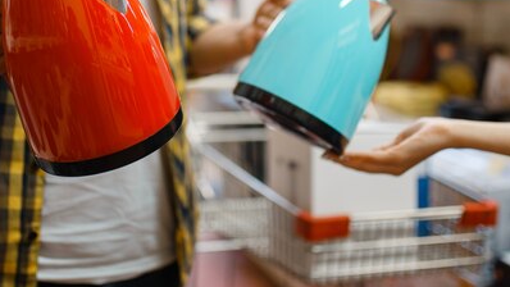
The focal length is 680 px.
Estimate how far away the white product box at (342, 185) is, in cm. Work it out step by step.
Edge pixels: (267, 184), (417, 172)
Real size ≈ 33.2 cm
Apparent size = √((417 - 267)² + (184 - 172)²) = 150 px
Depth = focal length × real size / apparent size = 680 × 33.2 / 150 = 150.5 cm
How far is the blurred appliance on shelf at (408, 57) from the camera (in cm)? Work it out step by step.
Edge pixels: (409, 27), (409, 81)
Real size ≈ 24.8 cm
Apparent size = 81 - 27 = 54 px
Depth = focal length × real size / apparent size = 680 × 24.8 / 54 = 312.3 cm
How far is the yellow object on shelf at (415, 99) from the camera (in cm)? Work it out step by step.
Edge pixels: (373, 96), (446, 99)
Real size ≈ 29.7 cm
Apparent size = √((446 - 373)² + (99 - 96)²) = 73 px
Depth = focal length × real size / apparent size = 680 × 29.7 / 73 = 276.7 cm
